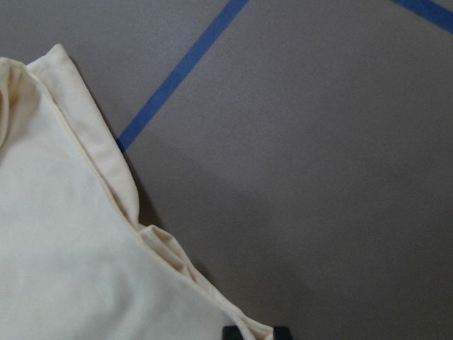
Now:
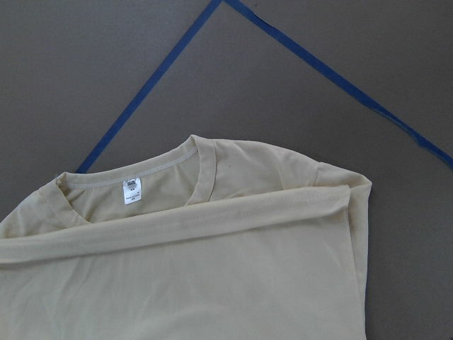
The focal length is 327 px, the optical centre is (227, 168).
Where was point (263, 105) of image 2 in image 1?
[378, 132]
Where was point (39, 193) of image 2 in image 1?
out of view
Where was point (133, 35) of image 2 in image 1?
[138, 19]
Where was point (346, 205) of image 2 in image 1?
out of view
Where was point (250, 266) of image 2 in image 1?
out of view
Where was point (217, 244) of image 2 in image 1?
out of view
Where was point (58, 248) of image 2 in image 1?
out of view
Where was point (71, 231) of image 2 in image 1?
out of view
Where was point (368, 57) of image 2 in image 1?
out of view
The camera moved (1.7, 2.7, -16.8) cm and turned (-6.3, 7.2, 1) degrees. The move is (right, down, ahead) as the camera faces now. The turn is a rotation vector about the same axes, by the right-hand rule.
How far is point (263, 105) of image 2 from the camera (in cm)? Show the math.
In image 1: (378, 132)
Lens distortion: small
With the camera's turn undone = (378, 132) rotated by (6.3, -7.2, -1) degrees = (332, 95)
Shift in x = 332 − 263 = 69 px
Pixels from centre = 332 − 227 = 105 px
Depth = (focal length × move right − pixels from centre × move ahead) / shift = (327 × 1.7 − 105 × (-16.8)) / 69 = (555.9 − (-1764)) / 69 = 2319.9 / 69 = 33.6 cm
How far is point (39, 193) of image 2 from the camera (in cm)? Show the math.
In image 1: out of view, so can't triangulate
Estimated depth ≈ 35.4 cm
